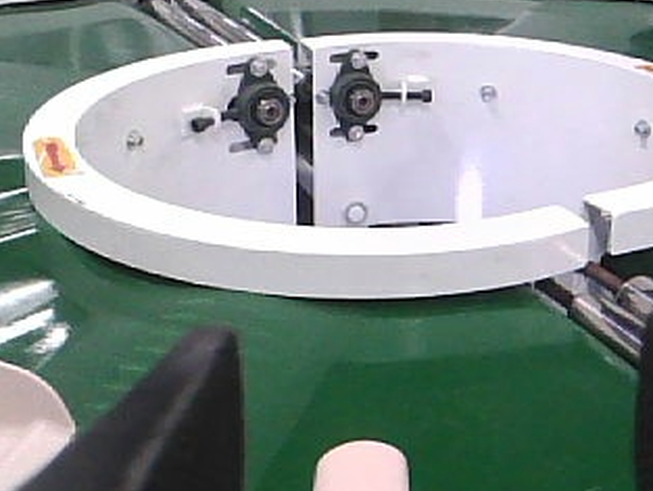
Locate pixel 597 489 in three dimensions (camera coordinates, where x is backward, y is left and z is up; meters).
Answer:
(-0.505, -0.131, -0.117)

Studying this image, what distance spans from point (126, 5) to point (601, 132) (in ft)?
2.489

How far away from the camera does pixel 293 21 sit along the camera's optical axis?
1.448 meters

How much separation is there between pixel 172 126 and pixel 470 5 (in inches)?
27.15

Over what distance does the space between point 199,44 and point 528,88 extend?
0.435 m

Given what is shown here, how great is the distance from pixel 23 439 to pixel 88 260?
0.680ft

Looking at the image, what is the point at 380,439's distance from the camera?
0.546m

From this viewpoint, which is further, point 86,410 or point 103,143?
point 103,143

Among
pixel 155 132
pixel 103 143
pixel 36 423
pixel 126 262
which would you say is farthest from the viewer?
pixel 155 132

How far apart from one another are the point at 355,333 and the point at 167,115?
483mm

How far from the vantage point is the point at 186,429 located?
9.4 centimetres

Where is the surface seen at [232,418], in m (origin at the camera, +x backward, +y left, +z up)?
(-0.115, 0.010, -0.018)

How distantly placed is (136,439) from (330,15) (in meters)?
1.449

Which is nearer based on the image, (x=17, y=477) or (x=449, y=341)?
(x=17, y=477)

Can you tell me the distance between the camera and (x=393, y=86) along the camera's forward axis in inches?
46.30

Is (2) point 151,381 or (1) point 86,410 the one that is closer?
(2) point 151,381

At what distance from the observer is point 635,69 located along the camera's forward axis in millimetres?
1057

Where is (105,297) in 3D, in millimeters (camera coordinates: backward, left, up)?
(-688, 140, -32)

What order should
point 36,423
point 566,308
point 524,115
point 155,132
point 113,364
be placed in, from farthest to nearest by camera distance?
point 524,115 > point 155,132 > point 566,308 > point 113,364 > point 36,423

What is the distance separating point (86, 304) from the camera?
681 mm

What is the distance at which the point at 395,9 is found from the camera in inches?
60.86

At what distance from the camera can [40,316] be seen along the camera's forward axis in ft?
2.197

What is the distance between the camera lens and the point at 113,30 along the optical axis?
137.9 cm
